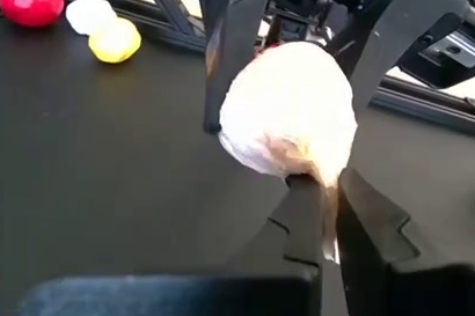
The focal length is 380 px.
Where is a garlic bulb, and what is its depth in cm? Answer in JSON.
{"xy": [89, 12], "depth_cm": 46.3}
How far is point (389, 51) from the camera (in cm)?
13.9
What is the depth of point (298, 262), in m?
0.063
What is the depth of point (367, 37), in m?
0.137
